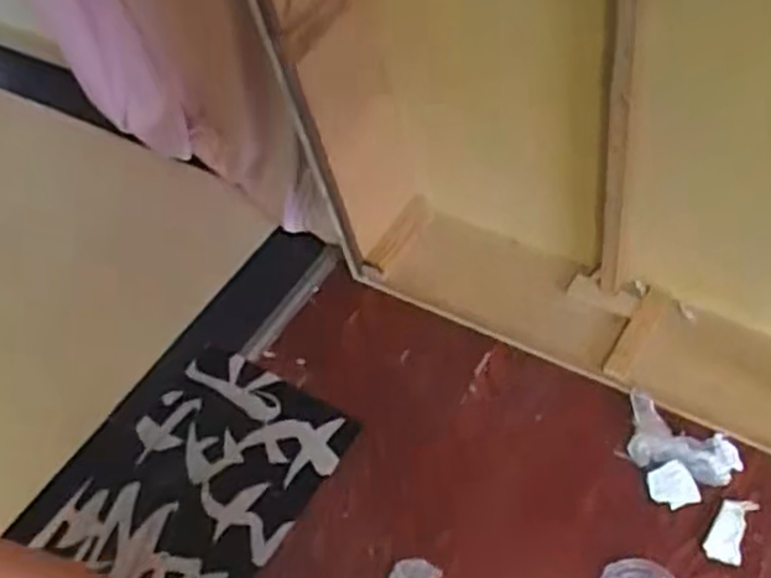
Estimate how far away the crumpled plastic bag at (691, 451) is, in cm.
139.8
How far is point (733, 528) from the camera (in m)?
1.30
